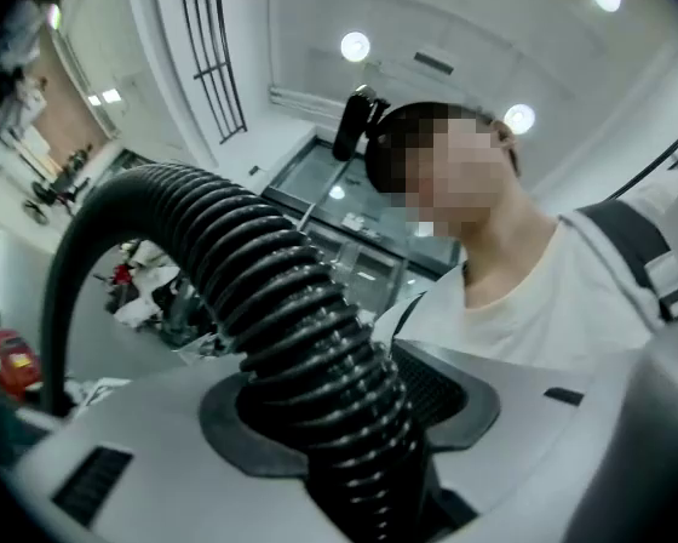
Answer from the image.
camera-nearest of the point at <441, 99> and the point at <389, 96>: point at <441, 99>
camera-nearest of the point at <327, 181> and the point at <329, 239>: point at <329, 239>
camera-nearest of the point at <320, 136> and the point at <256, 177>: point at <256, 177>
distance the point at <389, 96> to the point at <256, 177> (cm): 307
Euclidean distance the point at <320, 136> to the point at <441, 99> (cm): 268
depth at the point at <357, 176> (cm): 344
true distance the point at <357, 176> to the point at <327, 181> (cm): 66
